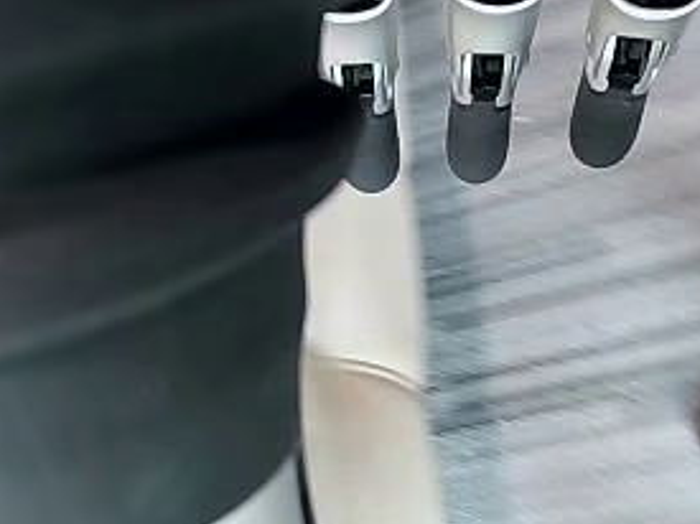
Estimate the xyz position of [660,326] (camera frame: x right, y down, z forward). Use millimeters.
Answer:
(245, 51, 587)

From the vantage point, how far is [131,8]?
2.14 inches

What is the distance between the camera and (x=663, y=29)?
0.129m

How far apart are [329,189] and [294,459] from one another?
30 millimetres

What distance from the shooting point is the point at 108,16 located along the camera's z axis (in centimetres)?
5.4

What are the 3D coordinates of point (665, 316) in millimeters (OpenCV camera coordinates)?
(250, 44, 588)

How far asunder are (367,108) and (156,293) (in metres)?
0.093

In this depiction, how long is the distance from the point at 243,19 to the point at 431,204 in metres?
0.655

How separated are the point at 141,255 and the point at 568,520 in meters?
0.601

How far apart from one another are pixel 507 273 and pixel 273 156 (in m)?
0.610

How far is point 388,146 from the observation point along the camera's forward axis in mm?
166

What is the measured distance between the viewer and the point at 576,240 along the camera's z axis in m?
0.632

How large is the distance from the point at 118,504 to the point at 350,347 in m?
0.422

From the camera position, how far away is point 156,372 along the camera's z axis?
7.0 cm

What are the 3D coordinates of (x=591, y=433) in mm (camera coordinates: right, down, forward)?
(192, 136, 598)

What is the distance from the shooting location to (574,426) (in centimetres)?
60.6

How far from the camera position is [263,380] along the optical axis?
76 millimetres

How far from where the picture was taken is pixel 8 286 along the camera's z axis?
2.38 inches
